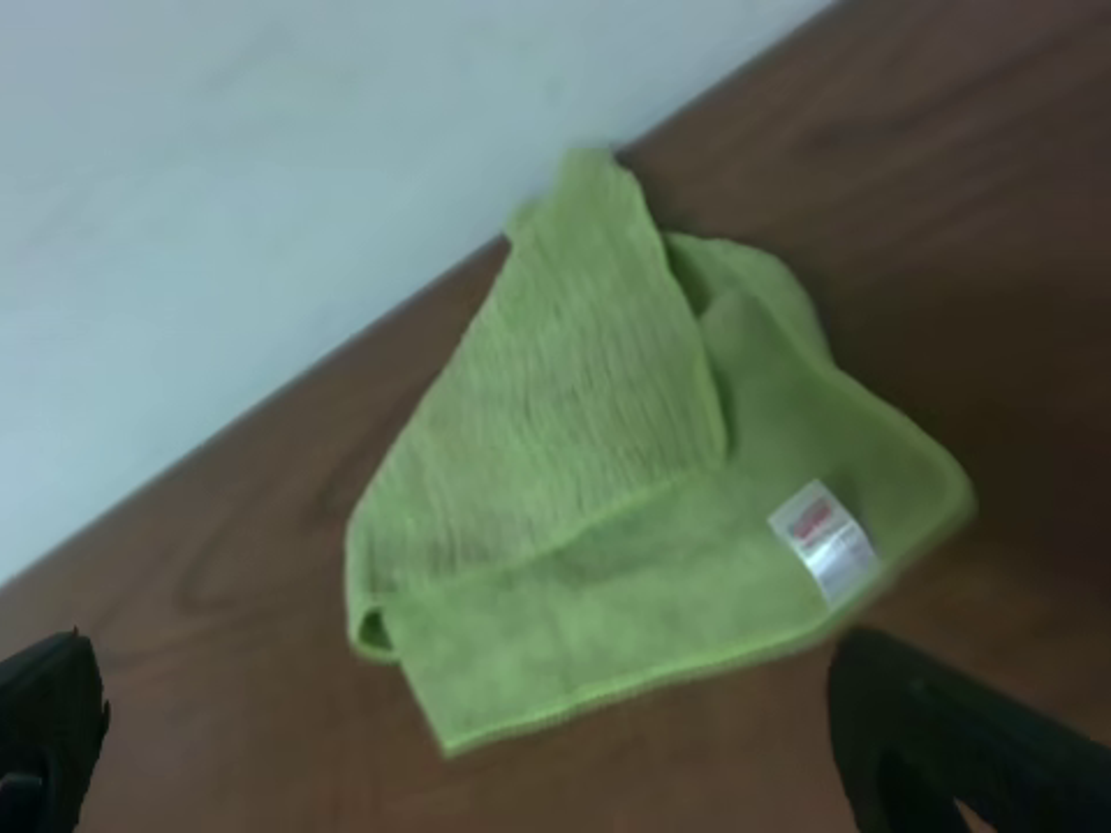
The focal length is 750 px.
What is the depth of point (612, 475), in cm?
29.4
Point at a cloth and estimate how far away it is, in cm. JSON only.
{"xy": [577, 575], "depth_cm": 28.6}
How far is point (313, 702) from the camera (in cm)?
34.8
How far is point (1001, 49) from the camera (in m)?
0.296
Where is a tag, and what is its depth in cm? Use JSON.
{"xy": [813, 521], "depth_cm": 24.5}
